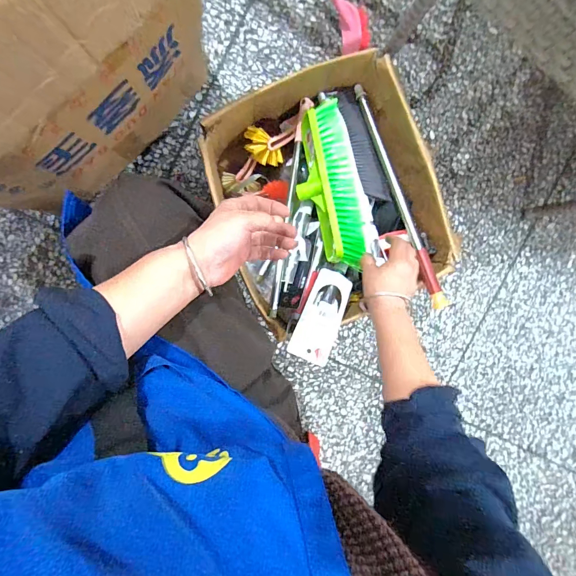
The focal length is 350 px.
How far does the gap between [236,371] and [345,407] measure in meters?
0.58

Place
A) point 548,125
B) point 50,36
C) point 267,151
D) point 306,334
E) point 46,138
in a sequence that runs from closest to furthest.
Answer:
point 50,36 → point 46,138 → point 306,334 → point 267,151 → point 548,125

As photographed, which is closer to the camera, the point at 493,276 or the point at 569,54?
the point at 569,54

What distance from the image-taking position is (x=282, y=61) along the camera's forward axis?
777 mm

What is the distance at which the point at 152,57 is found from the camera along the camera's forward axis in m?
0.51

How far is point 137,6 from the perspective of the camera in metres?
0.40

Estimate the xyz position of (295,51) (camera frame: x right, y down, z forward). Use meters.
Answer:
(0.018, -0.527, 0.779)

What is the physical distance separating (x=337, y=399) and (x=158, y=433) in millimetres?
679

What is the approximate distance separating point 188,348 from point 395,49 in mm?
645

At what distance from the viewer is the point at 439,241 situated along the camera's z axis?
2.142 ft

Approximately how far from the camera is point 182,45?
56.2cm

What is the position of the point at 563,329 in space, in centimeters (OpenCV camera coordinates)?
(72.9, 11.0, 92.5)

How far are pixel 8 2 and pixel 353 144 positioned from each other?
20.57 inches

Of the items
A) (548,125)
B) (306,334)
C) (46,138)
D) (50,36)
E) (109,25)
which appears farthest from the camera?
(548,125)

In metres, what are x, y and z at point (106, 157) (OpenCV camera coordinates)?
(-0.326, -0.234, 0.627)

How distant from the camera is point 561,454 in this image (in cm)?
97.5

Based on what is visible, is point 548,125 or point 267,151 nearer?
point 267,151

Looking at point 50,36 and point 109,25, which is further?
point 109,25

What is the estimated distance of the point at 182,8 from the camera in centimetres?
48.7

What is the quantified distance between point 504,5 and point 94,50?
0.54 meters

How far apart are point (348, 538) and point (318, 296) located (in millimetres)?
448

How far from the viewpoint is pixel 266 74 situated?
2.544ft

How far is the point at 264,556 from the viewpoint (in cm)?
16.3
